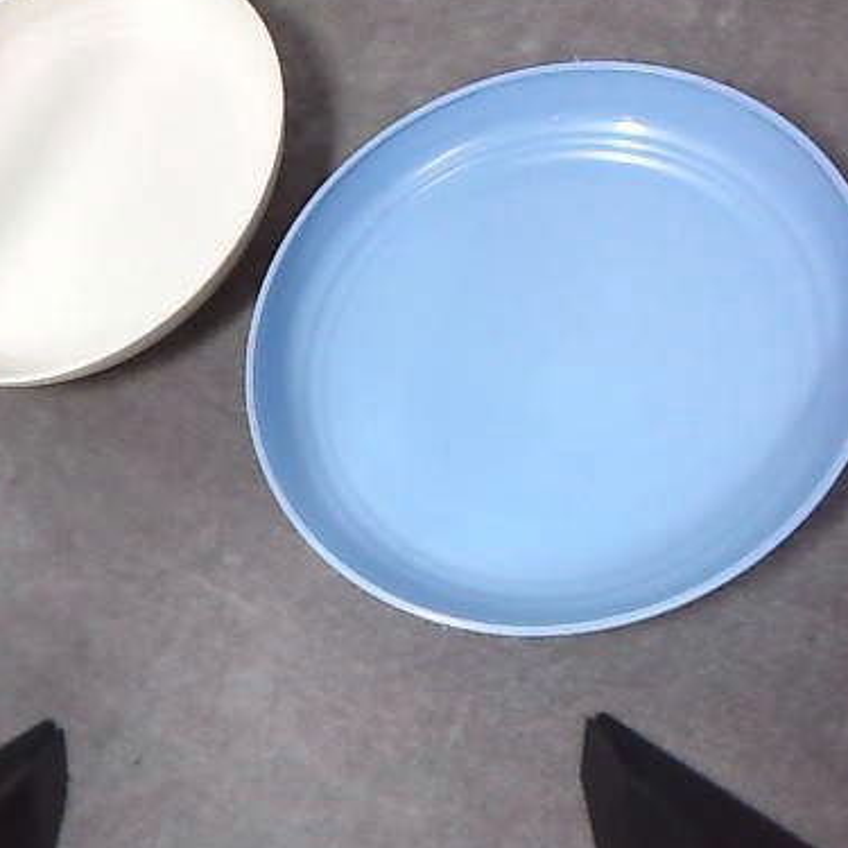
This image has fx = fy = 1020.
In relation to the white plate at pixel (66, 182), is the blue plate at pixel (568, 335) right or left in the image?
Right.
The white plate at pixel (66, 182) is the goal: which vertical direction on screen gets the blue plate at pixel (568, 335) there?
Up.
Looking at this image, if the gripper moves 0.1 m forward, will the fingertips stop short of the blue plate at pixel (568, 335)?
Yes.
